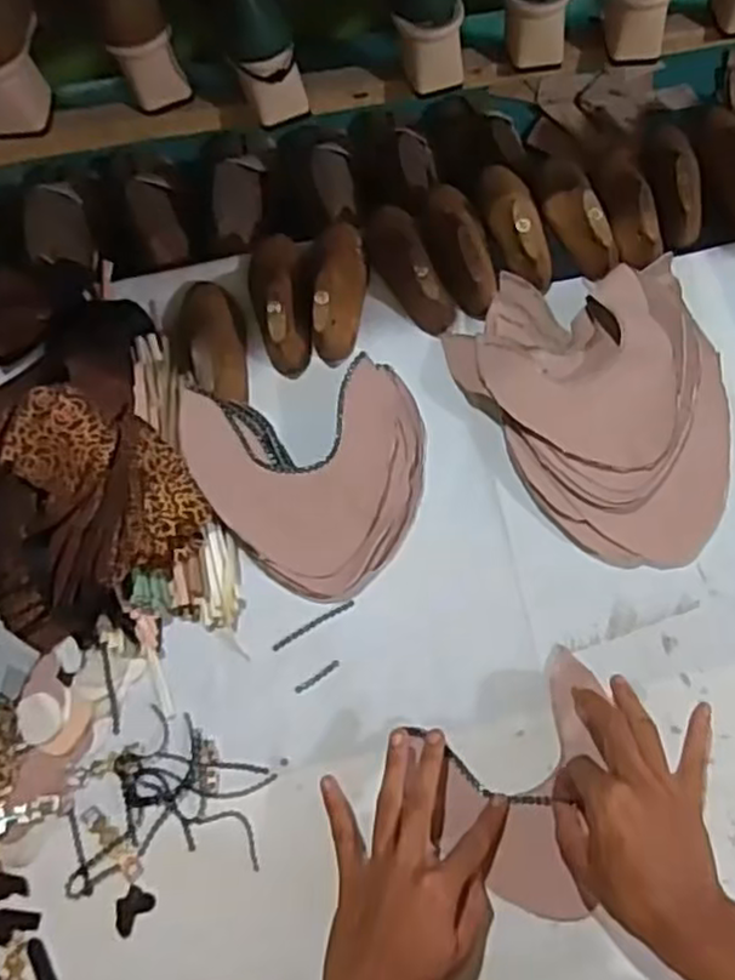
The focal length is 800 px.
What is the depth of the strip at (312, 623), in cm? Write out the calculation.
Edges: (271, 649), (353, 600)
True span ~ 7.6 cm
Span in the image = sqrt((353 - 271)**2 + (649 - 600)**2) = 96 px
Depth = focal length * true span / span in the image = 800 * 7.6 / 96 = 63.3 cm
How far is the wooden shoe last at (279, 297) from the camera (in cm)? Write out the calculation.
Edges: (275, 234), (289, 378)
True span ~ 13.1 cm
Span in the image = sqrt((289 - 275)**2 + (378 - 234)**2) = 145 px
Depth = focal length * true span / span in the image = 800 * 13.1 / 145 = 72.3 cm
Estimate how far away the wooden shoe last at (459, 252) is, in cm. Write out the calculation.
Edges: (431, 189), (485, 313)
True span ~ 12.5 cm
Span in the image = sqrt((485 - 431)**2 + (313 - 189)**2) = 135 px
Depth = focal length * true span / span in the image = 800 * 12.5 / 135 = 74.1 cm
